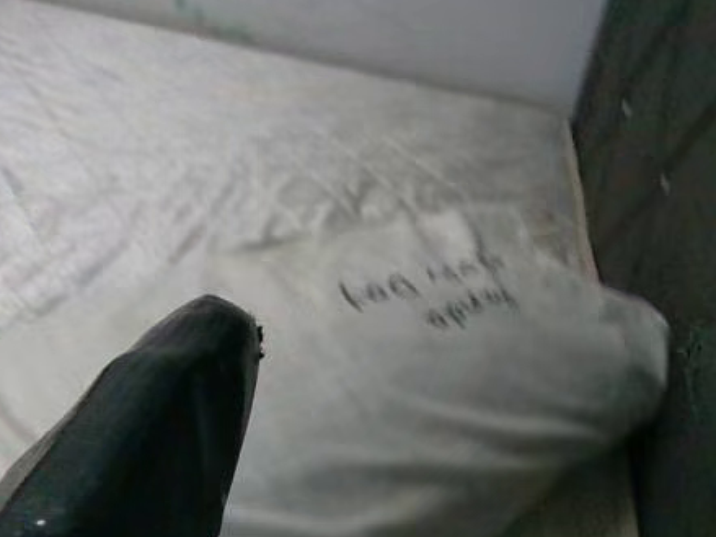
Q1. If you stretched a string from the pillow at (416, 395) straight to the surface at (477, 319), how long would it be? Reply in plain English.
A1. As the crow flies, the pillow at (416, 395) to the surface at (477, 319) is 91 mm.

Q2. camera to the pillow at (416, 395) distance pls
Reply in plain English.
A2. The depth at the pillow at (416, 395) is 430 mm.

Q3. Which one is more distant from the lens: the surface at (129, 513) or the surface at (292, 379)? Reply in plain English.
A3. Of the surface at (129, 513) and the surface at (292, 379), the one farther from the camera is the surface at (292, 379).

